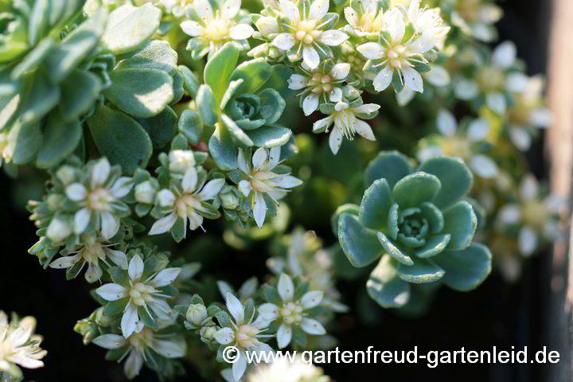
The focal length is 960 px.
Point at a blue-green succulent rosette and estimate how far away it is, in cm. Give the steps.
Position in the image: (415, 228)
Endpoints: (387, 153), (432, 282)
Apparent span = √((432 − 387)² + (282 − 153)²) = 137 px
True span ≈ 1.9 cm
Distance from the camera = focal length × true span ÷ apparent span = 960 × 1.9 ÷ 137 = 13.3 cm
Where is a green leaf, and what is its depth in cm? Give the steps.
Position in the image: (75, 48)
Endpoints: (49, 78), (105, 13)
Apparent span = √((105 − 49)² + (78 − 13)²) = 86 px
True span ≈ 1.0 cm
Distance from the camera = focal length × true span ÷ apparent span = 960 × 1.0 ÷ 86 = 11.2 cm
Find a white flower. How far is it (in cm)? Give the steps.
Position in the image: (142, 348)
Endpoints: (94, 343), (186, 346)
Apparent span = √((186 − 94)² + (346 − 343)²) = 92 px
True span ≈ 1.3 cm
Distance from the camera = focal length × true span ÷ apparent span = 960 × 1.3 ÷ 92 = 13.6 cm
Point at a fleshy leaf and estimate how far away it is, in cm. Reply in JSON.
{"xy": [465, 267], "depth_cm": 13.8}
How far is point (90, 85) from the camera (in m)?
0.11
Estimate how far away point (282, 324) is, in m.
0.14
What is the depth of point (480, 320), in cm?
18.1
